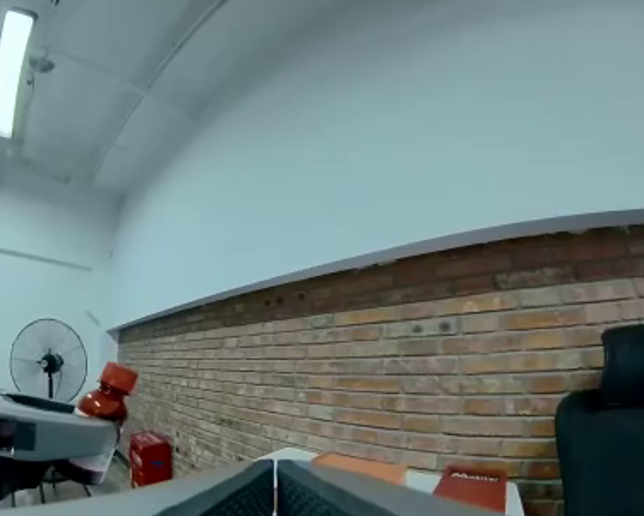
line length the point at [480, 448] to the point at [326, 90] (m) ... 1.37
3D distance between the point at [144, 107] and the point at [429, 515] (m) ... 2.58
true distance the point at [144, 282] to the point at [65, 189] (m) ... 1.87
